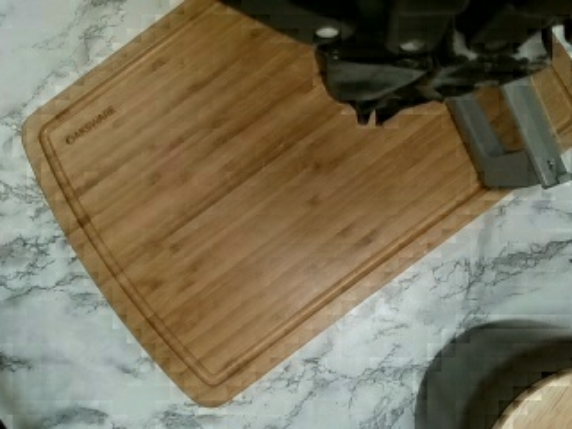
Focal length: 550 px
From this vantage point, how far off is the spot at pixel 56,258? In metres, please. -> 0.458m.
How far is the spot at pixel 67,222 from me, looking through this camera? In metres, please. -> 0.460m.
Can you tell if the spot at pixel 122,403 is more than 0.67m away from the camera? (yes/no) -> No.
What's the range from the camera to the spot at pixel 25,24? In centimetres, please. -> 48.1cm.
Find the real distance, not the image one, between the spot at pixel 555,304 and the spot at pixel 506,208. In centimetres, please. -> 8.5cm.
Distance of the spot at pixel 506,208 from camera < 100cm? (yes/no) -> Yes.
